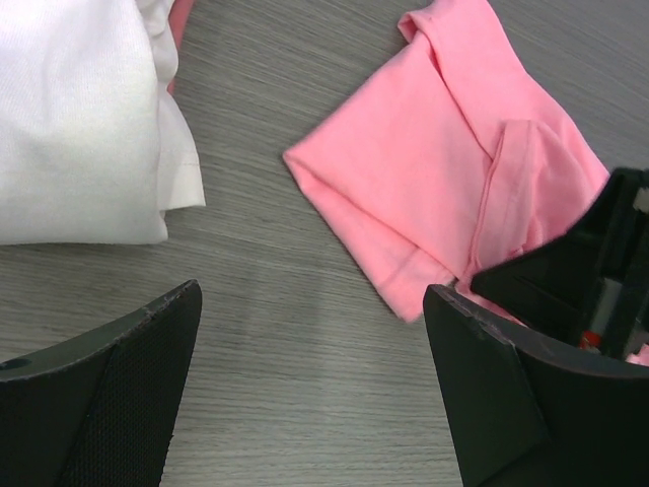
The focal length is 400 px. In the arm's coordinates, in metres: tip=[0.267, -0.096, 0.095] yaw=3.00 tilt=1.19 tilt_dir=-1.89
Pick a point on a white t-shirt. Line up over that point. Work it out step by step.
White t-shirt: pixel (71, 113)
Spot straight below the gripper: (259, 315)
Offset right in the image ≈ -0.086 m
Offset up in the image ≈ 0.051 m
Image right, in the arm's axes = (cos(yaw), sin(yaw)) = (cos(3.00), sin(3.00)) = (-0.990, 0.141)
Image up, in the arm's axes = (-sin(yaw), cos(yaw)) = (-0.141, -0.990)
Move = offset right × image right + offset up × image up = -0.086 × (-0.990, 0.141) + 0.051 × (-0.141, -0.990) = (0.078, -0.063) m
New position = tip + move = (0.267, -0.096) + (0.078, -0.063) = (0.345, -0.159) m
Distance to move = √(0.078² + (-0.063)²) = 0.100 m
Lined up to begin with (within 0.02 m)? 0.100 ≥ 0.02, so no
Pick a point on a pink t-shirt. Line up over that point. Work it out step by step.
Pink t-shirt: pixel (446, 172)
Spot straight below the gripper: (259, 315)
Offset right in the image ≈ 0.131 m
Offset up in the image ≈ 0.107 m
Image right, in the arm's axes = (cos(yaw), sin(yaw)) = (cos(3.00), sin(3.00)) = (-0.990, 0.141)
Image up, in the arm's axes = (-sin(yaw), cos(yaw)) = (-0.141, -0.990)
Move = offset right × image right + offset up × image up = 0.131 × (-0.990, 0.141) + 0.107 × (-0.141, -0.990) = (-0.145, -0.087) m
New position = tip + move = (0.267, -0.096) + (-0.145, -0.087) = (0.122, -0.183) m
Distance to move = √((-0.145)² + (-0.087)²) = 0.169 m
Lined up to begin with (within 0.02 m)? 0.169 ≥ 0.02, so no
